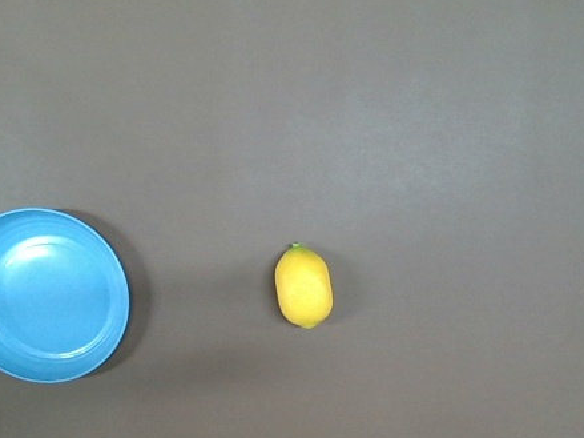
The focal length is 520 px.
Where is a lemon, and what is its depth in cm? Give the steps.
Location: (303, 285)
Edge pixels: (303, 246), (303, 328)
Apparent size = 328 − 246 = 82 px
Physical size ≈ 8.8 cm
Distance from the camera = focal length × physical size ÷ apparent size = 520 × 8.8 ÷ 82 = 55.8 cm
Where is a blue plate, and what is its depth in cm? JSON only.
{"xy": [39, 294], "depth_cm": 59.1}
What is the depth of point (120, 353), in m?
0.609
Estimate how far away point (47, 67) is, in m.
0.556
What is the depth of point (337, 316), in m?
0.601
